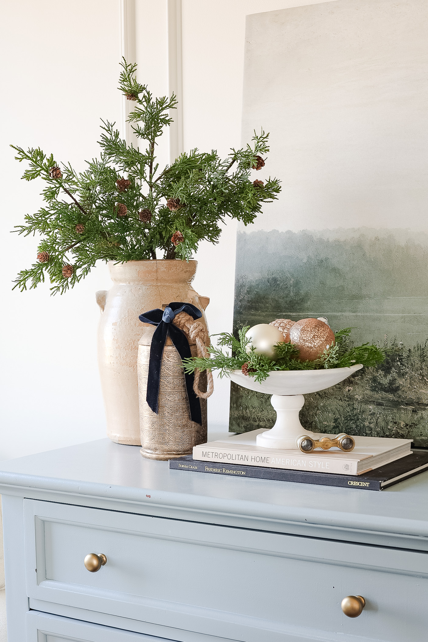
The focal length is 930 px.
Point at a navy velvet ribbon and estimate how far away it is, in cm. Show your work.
Location: (158, 352)
Endpoints: (167, 305), (192, 420)
Size in pixels = √((192 − 167)² + (420 − 305)²) = 118 px
Real size ≈ 20.1 cm
Distance from the camera = focal length × real size / size in pixels = 930 × 20.1 / 118 = 158.4 cm
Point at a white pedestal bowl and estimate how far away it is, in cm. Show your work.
Location: (291, 399)
Endpoints: (257, 435), (359, 363)
Size in pixels = √((359 − 257)² + (435 − 363)²) = 125 px
Real size ≈ 20.9 cm
Distance from the camera = focal length × real size / size in pixels = 930 × 20.9 / 125 = 155.5 cm
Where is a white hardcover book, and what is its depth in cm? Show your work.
Location: (303, 461)
Endpoints: (193, 453), (408, 453)
Size in pixels = 408 − 193 = 215 px
Real size ≈ 35.2 cm
Distance from the camera = focal length × real size / size in pixels = 930 × 35.2 / 215 = 152.3 cm
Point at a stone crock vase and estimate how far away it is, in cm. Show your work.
Location: (129, 331)
Endpoints: (107, 434), (154, 260)
Size in pixels = √((154 − 107)² + (434 − 260)²) = 180 px
Real size ≈ 33.7 cm
Distance from the camera = focal length × real size / size in pixels = 930 × 33.7 / 180 = 174.1 cm
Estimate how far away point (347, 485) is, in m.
1.424
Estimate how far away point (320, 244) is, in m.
1.827
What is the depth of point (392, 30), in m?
1.763
